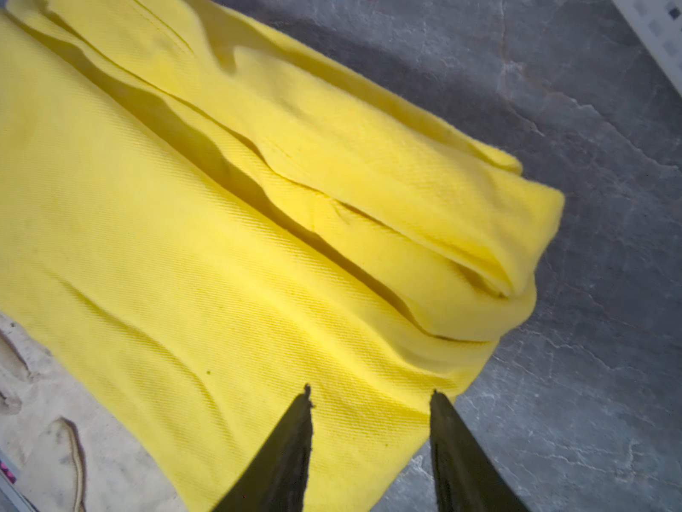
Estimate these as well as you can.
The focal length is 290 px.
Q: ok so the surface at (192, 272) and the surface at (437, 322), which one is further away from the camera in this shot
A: The surface at (192, 272).
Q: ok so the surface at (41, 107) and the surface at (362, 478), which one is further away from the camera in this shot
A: The surface at (41, 107).
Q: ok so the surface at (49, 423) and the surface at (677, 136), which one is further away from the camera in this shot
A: The surface at (49, 423).
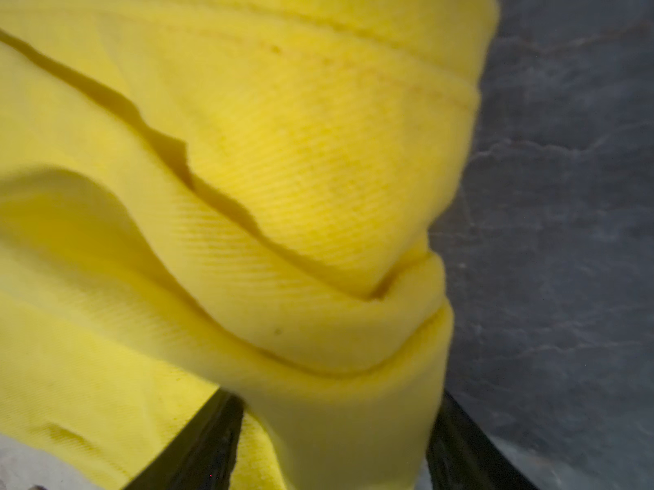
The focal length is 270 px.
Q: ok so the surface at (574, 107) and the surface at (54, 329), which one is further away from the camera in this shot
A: The surface at (54, 329).
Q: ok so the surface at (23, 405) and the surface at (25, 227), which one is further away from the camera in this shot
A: The surface at (23, 405).
